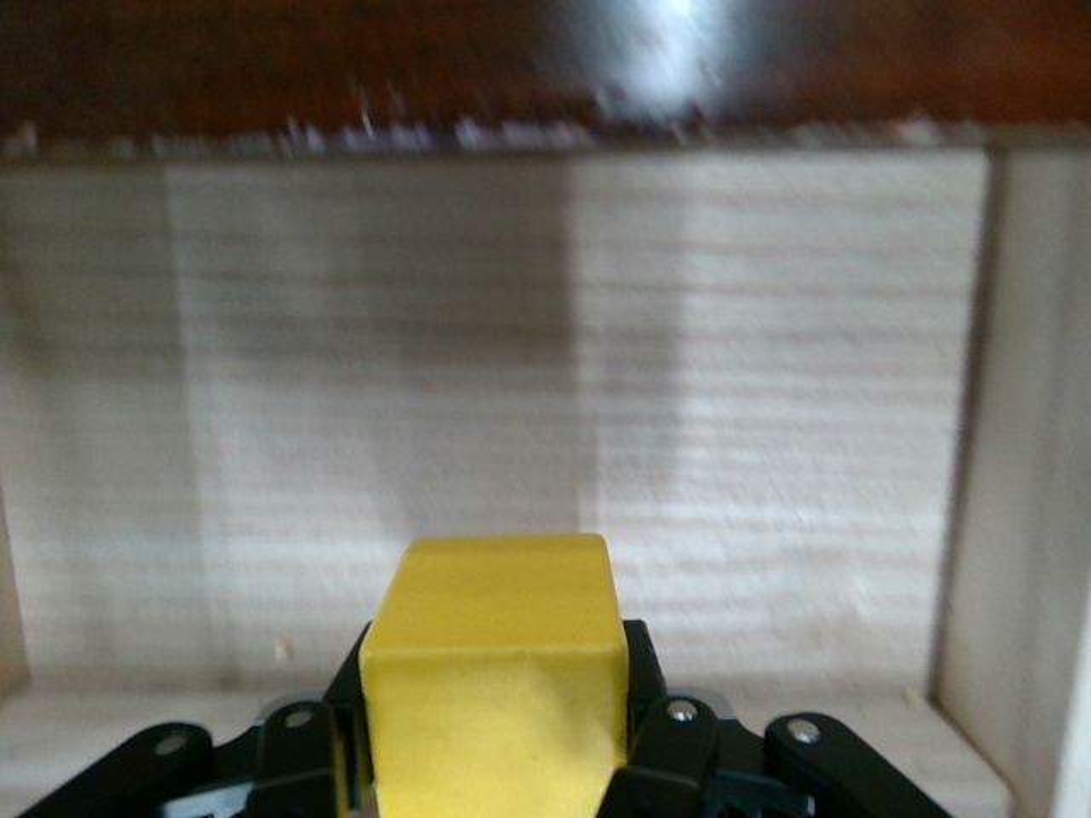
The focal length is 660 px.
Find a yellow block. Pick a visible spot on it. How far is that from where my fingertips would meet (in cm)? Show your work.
Where the fingertips would meet: at (506, 651), depth ≈ 16.4 cm
Yellow block: at (495, 656), depth ≈ 11.6 cm
Ahead = object depth − fingertip depth = 11.6 − 16.4 = -4.8 cm
Right of the fingertips ≈ 0.1 cm
Down from the fingertips ≈ -1.6 cm
Total distance = √(ahead² + right² + down²) = √((-4.8)² + 0.1² + (-1.6)²) = 5.1 cm
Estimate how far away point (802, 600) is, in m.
0.204
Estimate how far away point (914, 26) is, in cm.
9.7
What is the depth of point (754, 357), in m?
0.191
